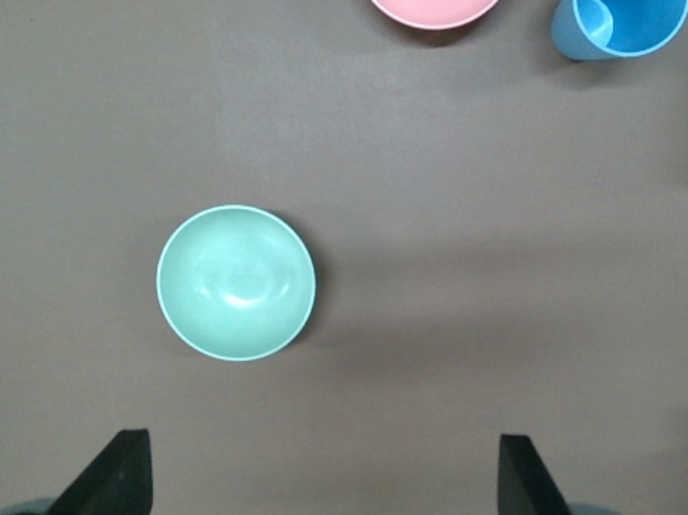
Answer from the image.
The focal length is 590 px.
Tell me if the green bowl is wider than 10 centimetres. Answer yes or no.

Yes

Compute the depth of the green bowl in camera coordinates. A rough figure will do. Say it as you would aloud.

Fifty-five centimetres

